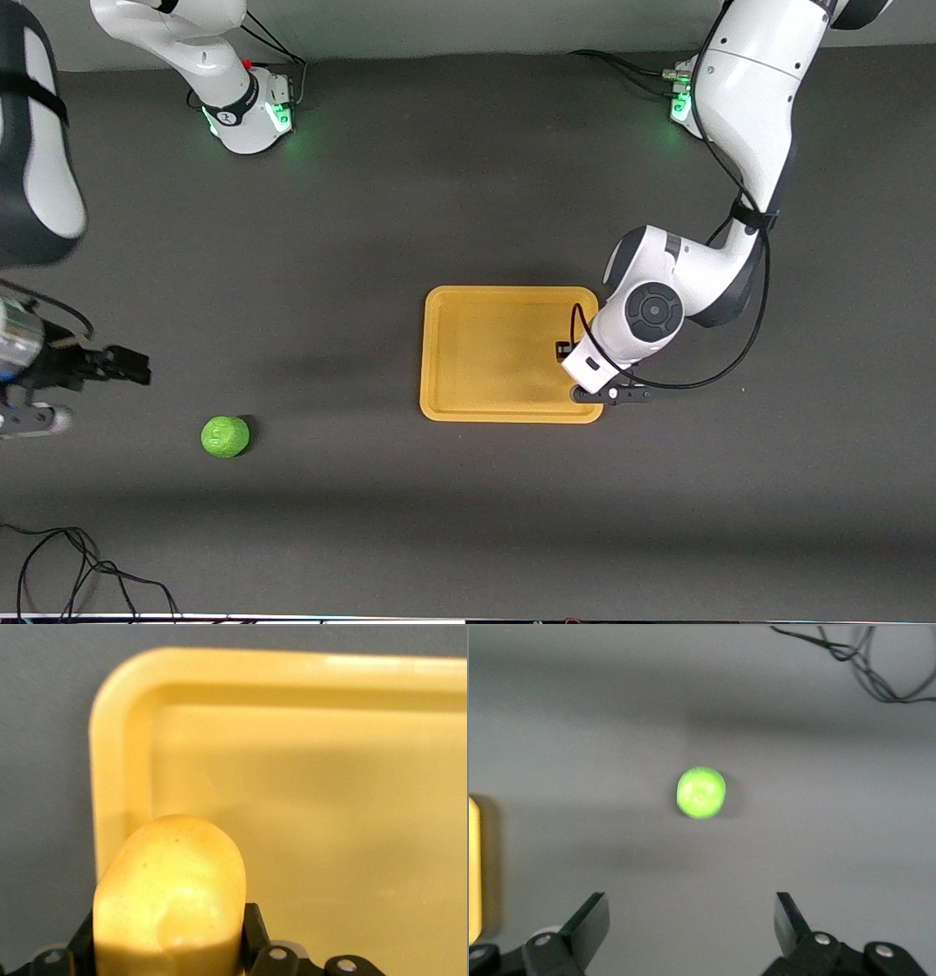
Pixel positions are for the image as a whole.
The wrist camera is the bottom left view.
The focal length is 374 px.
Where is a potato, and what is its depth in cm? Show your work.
Location: (171, 923)
Endpoints: (93, 919), (243, 919)
Span in the image = 243 − 93 = 150 px
True span ≈ 5.3 cm
Distance = focal length × true span / span in the image = 374 × 5.3 / 150 = 13.2 cm
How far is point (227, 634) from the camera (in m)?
0.182
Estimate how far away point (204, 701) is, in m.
0.184
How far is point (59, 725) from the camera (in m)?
0.187
